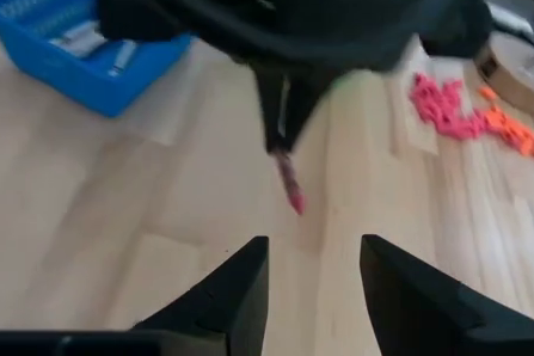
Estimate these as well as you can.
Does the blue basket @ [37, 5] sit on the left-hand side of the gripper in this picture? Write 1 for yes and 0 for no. 1
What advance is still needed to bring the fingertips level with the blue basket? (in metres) Close to 0.233 metres.
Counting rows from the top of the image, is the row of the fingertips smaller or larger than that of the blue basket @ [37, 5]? The row number is larger for the fingertips.
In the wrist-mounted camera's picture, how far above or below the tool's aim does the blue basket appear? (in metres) Just 0.080 metres up.
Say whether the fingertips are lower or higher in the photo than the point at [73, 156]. The fingertips are lower in the photo.
